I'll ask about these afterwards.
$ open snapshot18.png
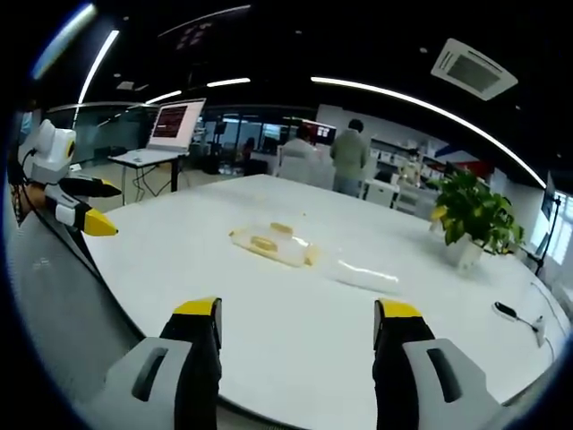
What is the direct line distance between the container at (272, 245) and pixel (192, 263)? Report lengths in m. about 0.16 meters
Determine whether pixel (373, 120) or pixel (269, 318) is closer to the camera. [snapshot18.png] pixel (269, 318)
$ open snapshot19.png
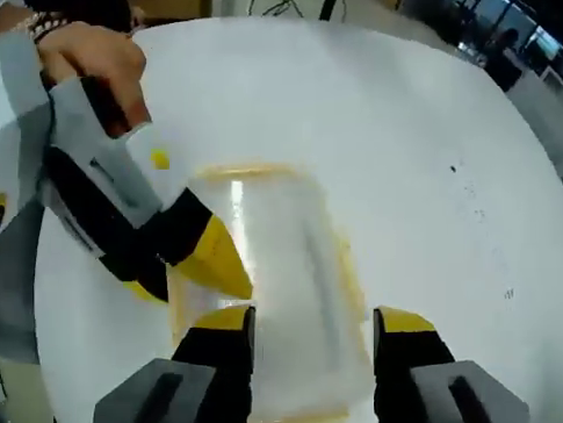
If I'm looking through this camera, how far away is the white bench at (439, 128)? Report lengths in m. about 0.35 meters
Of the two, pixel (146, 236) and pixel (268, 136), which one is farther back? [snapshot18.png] pixel (268, 136)
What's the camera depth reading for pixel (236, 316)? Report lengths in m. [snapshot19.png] about 0.10 meters
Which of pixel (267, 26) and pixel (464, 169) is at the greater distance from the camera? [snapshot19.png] pixel (267, 26)
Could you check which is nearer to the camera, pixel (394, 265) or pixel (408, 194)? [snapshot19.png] pixel (394, 265)
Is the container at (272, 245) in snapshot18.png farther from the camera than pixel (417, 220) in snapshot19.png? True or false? true
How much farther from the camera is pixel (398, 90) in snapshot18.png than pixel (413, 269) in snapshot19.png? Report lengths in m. 2.89 meters
